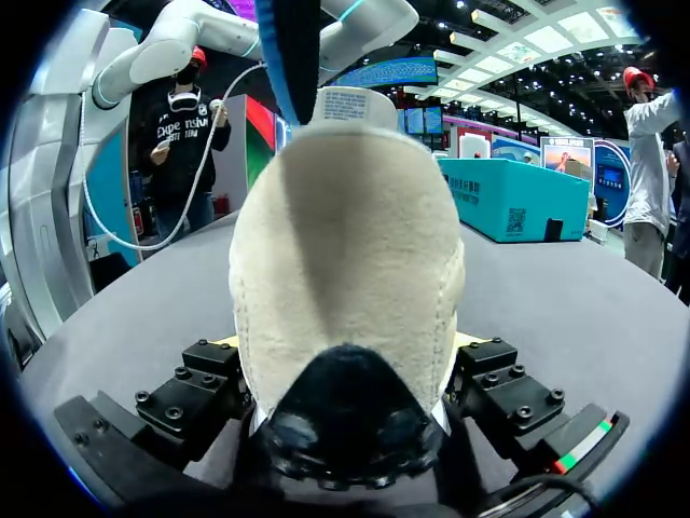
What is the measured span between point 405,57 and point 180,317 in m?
7.604

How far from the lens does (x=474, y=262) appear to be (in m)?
0.263

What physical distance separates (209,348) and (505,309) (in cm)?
21.8

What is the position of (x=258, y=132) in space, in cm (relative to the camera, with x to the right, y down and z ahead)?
(-211.8, -268.2, 451.6)

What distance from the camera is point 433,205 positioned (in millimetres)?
61

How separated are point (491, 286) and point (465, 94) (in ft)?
28.743

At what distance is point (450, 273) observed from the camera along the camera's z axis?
0.062m

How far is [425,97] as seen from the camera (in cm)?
628.1

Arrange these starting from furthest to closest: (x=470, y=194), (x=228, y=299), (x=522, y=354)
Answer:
(x=470, y=194), (x=228, y=299), (x=522, y=354)

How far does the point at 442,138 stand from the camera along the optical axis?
627.9cm

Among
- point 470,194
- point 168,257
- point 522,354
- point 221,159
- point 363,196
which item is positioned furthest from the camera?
point 221,159

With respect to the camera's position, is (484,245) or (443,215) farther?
(484,245)

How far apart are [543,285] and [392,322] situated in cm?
25.5

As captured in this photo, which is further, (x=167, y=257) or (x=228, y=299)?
(x=167, y=257)

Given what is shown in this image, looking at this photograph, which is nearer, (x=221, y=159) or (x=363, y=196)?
(x=363, y=196)

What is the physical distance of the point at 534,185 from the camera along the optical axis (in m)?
0.285

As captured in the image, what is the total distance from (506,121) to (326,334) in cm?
929.1

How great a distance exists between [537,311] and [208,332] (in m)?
0.287

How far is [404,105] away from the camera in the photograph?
634.1cm

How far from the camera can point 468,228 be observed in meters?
0.420

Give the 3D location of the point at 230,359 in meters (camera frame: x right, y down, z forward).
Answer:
(-0.044, 0.041, 0.068)

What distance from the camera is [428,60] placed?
463.0cm

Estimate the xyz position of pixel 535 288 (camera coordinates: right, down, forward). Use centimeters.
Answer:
(20.6, 4.5, 18.9)
